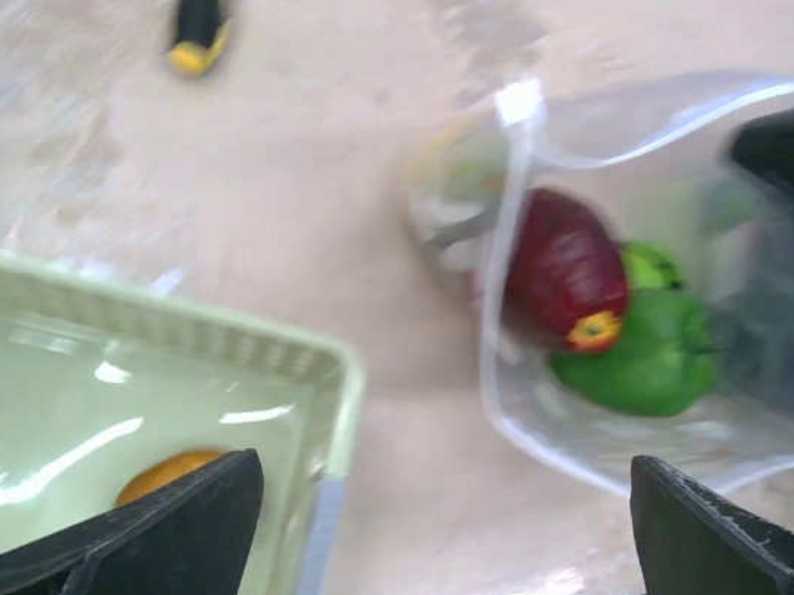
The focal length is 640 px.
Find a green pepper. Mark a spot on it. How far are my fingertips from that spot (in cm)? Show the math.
Where the fingertips would meet: at (443, 465), depth ≈ 14.8 cm
Green pepper: at (649, 377), depth ≈ 33.1 cm
Forward = object depth - fingertip depth = 33.1 - 14.8 = 18.3 cm
Right of the fingertips ≈ 9.7 cm
Down from the fingertips ≈ -1.5 cm
Total distance = sqrt(forward^2 + right^2 + down^2) = sqrt(18.3^2 + 9.7^2 + (-1.5)^2) = 20.8 cm
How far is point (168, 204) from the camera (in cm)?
37.7
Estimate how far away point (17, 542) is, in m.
0.32
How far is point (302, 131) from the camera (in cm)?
41.5
